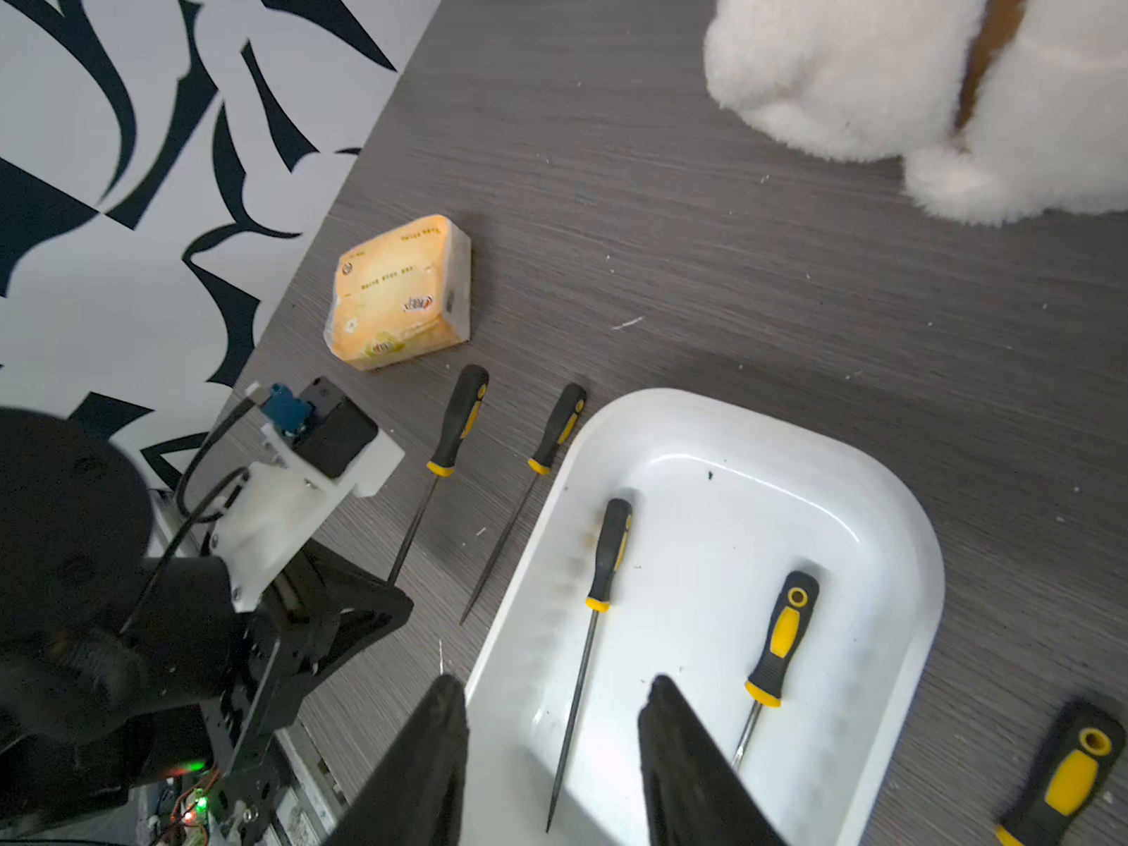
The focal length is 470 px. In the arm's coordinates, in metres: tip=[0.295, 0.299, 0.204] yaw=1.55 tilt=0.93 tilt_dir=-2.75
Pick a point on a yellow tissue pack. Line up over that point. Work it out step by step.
Yellow tissue pack: pixel (400, 283)
Spot straight below the gripper: (733, 650)
Gap right in the picture ≈ -0.231 m
Gap up in the picture ≈ 0.258 m
Picture right, in the arm's axes = (cos(yaw), sin(yaw)) = (cos(1.55), sin(1.55)) = (0.021, 1.000)
Picture up, in the arm's axes = (-sin(yaw), cos(yaw)) = (-1.000, 0.021)
Move = gap right × picture right + gap up × picture up = -0.231 × (0.021, 1.000) + 0.258 × (-1.000, 0.021) = (-0.263, -0.226) m
New position = tip + move = (0.295, 0.299) + (-0.263, -0.226) = (0.032, 0.073) m
Distance to move = √((-0.263)² + (-0.226)²) = 0.347 m
Lined up already (within 0.02 m)? 0.347 ≥ 0.02, so no
